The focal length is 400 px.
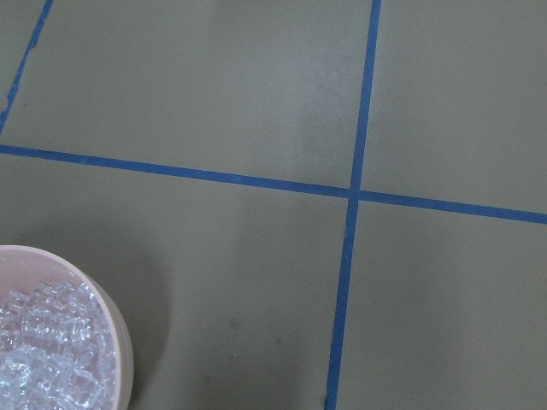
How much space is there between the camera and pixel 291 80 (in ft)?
1.451

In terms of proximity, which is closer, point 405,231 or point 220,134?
point 405,231

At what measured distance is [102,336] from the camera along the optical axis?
1.106ft

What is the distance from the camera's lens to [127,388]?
0.306m

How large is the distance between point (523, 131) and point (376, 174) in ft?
0.524

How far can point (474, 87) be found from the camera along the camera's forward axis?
0.425m

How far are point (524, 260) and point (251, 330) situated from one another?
265mm

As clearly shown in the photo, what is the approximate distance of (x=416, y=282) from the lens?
372 millimetres

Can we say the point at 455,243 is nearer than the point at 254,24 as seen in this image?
Yes

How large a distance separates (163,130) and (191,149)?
0.040 meters

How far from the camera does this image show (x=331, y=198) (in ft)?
1.313

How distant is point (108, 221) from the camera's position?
1.339 feet

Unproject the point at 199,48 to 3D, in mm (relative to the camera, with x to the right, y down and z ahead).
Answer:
(-88, -182, 462)

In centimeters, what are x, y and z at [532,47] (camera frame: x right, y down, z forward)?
(28.6, -17.3, 43.5)

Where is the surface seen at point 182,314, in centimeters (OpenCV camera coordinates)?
(-8.8, 10.6, 37.6)

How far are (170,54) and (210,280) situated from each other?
0.881 feet

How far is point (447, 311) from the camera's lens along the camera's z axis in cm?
36.3

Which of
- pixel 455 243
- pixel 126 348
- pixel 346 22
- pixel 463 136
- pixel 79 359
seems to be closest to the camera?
pixel 126 348

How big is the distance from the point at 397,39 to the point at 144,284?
0.382m

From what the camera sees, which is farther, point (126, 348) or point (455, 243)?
point (455, 243)

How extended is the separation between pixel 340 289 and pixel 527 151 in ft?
0.782

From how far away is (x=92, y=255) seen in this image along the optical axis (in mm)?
399

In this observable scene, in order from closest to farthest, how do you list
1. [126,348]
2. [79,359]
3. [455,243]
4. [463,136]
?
[126,348], [79,359], [455,243], [463,136]
